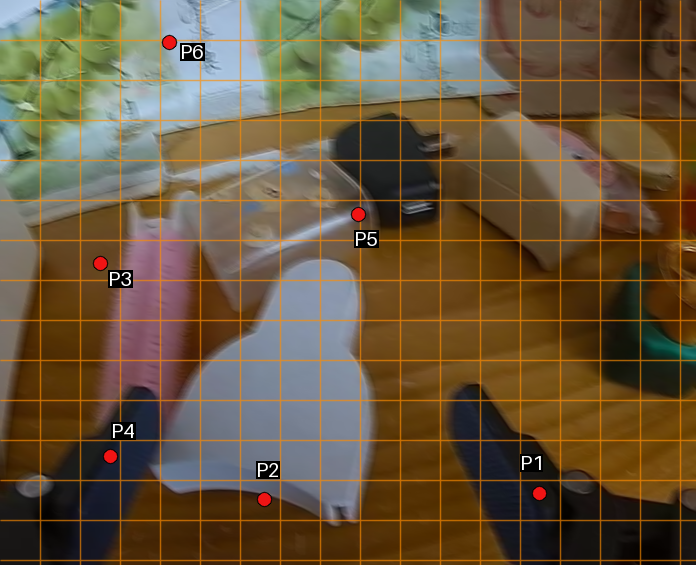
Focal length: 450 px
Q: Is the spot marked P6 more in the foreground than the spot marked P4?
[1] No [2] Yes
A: 1
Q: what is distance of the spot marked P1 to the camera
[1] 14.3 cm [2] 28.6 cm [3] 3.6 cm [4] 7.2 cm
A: 4
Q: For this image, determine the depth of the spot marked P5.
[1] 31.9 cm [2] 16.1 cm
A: 2
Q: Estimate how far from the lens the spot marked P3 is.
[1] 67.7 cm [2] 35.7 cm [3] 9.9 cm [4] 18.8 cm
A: 4
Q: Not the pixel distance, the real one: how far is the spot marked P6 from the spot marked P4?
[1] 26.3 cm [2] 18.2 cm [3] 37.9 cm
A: 1
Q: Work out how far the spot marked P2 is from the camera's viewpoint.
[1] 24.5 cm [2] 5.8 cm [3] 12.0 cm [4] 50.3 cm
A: 3
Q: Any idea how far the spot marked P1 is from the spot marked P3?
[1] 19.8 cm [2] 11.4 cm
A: 1
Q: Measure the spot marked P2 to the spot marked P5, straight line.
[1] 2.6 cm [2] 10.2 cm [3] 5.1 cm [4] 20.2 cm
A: 2
